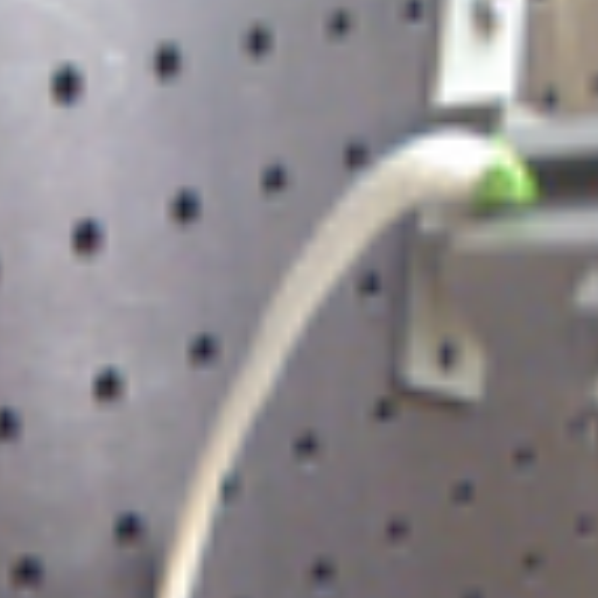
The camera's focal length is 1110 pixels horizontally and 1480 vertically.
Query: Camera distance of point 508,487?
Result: Around 313 millimeters.
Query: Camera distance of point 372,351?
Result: Around 281 millimeters.
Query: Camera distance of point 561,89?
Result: Around 321 millimeters.
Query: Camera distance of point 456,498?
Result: Around 308 millimeters.
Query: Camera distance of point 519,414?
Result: Around 315 millimeters.
